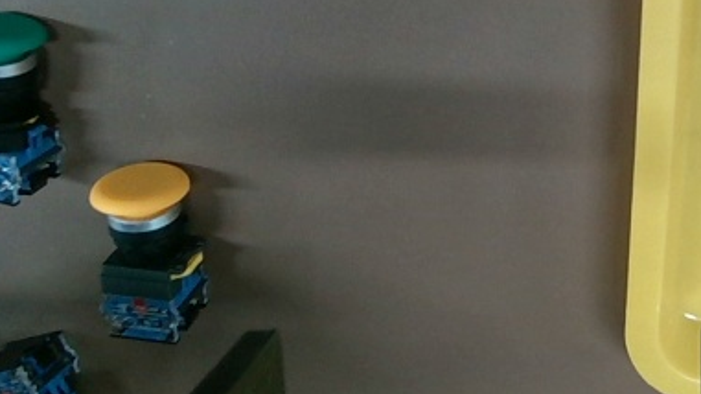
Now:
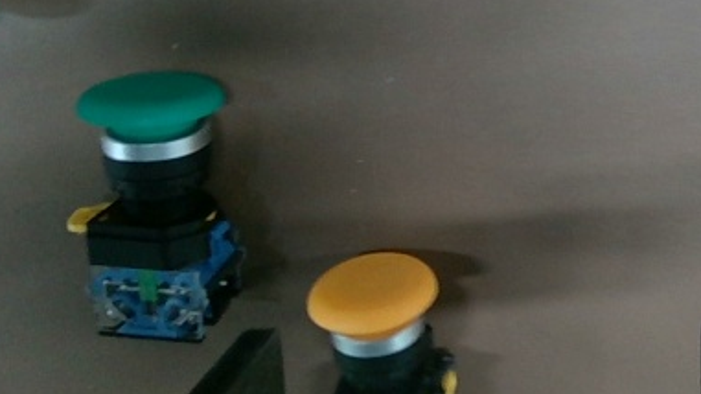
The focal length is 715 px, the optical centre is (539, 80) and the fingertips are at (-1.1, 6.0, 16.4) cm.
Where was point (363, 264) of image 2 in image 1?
[137, 169]
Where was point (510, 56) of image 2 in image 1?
[256, 35]
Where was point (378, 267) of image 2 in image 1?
[146, 173]
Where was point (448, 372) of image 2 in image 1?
[197, 252]
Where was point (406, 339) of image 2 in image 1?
[158, 224]
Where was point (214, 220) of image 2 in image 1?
[34, 123]
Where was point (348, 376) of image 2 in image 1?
[116, 244]
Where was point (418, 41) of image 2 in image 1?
[193, 16]
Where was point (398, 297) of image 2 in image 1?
[155, 194]
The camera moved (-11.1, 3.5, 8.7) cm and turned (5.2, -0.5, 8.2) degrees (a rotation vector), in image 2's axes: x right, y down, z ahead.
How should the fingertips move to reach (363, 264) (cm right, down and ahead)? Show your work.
Same point in image 1: (137, 169)
Lens distortion: small
With the camera's turn undone = (137, 169) rotated by (-5.2, 0.5, -8.2) degrees = (159, 292)
Disparity in x = 159 - 363 = -204 px
Pixels from centre = 159 - 539 = -380 px
Depth = (focal length * move right - pixels from centre * move ahead) / disparity = (715 * (-11.1) - (-380) * 8.7) / (-204) = (-7936.5 - (-3306)) / (-204) = -4630.5 / (-204) = 22.7 cm
Right of the camera = (x - centre x) * depth / focal length = (363 - 539) * 22.7 / 715 = -5.6 cm
Down from the camera = (y - centre y) * depth / focal length = (264 - 80) * 22.7 / 715 = 5.8 cm
Offset = (right, down, depth) - fingertips = (-5.6, 5.8, 22.7) - (-1.1, 6.0, 16.4) = (-4.5, -0.2, 6.3) cm
Between the fingers? no
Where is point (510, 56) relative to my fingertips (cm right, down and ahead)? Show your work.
Same point in image 1: (256, 35)
Lens distortion: small
With the camera's turn undone = (256, 35) rotated by (-5.2, 0.5, -8.2) degrees = (264, 140)
Disparity in x = 264 - 510 = -246 px
Pixels from centre = 264 - 539 = -275 px
Depth = (focal length * move right - pixels from centre * move ahead) / disparity = (715 * (-11.1) - (-275) * 8.7) / (-246) = (-7936.5 - (-2392.5)) / (-246) = -5544 / (-246) = 22.5 cm
Right of the camera = (x - centre x) * depth / focal length = (510 - 539) * 22.5 / 715 = -0.9 cm
Down from the camera = (y - centre y) * depth / focal length = (56 - 80) * 22.5 / 715 = -0.8 cm
Offset = (right, down, depth) - fingertips = (-0.9, -0.8, 22.5) - (-1.1, 6.0, 16.4) = (0.2, -6.8, 6.1) cm
Between the fingers? no
